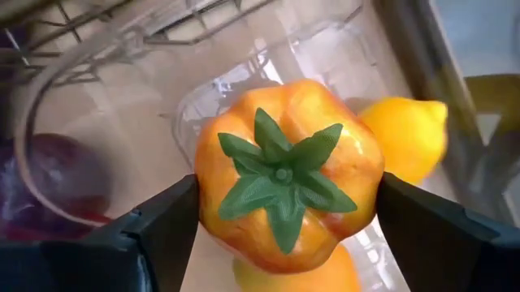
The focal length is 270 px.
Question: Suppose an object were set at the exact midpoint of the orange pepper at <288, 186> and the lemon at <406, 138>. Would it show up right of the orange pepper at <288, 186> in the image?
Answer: Yes.

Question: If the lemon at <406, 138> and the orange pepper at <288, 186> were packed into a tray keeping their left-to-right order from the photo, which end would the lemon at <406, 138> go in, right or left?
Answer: Right.

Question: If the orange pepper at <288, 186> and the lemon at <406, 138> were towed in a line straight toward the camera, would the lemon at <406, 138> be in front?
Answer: No.

